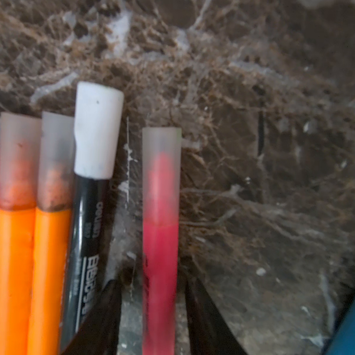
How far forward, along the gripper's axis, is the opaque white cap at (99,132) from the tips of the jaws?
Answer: 0.3 inches.
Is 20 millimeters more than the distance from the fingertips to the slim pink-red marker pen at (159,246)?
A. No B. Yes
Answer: A
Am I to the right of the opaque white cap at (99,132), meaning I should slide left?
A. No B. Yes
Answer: B
